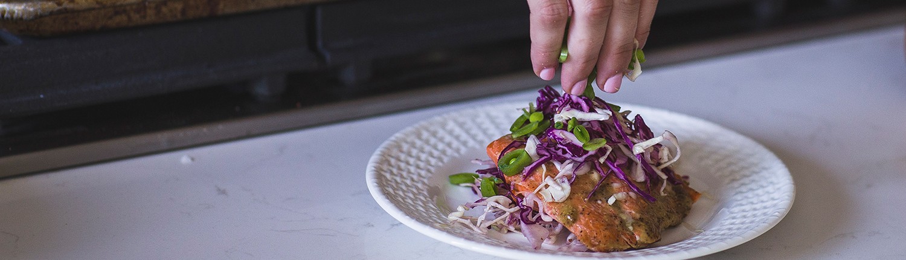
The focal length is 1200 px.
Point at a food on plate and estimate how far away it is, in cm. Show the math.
Location: (578, 178)
Edges: (451, 176), (685, 178)
Span in pixels = √((685 - 451)² + (178 - 176)²) = 234 px
Real span ≈ 14.8 cm
Distance from the camera = focal length × real span / span in pixels = 1200 × 14.8 / 234 = 75.9 cm
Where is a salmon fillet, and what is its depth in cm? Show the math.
Location: (601, 214)
Edges: (487, 155), (677, 224)
Span in pixels = √((677 - 487)² + (224 - 155)²) = 202 px
Real span ≈ 12.5 cm
Distance from the camera = focal length × real span / span in pixels = 1200 × 12.5 / 202 = 74.3 cm
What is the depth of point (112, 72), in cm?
86.3
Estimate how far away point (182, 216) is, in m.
0.780
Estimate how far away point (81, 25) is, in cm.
83.4
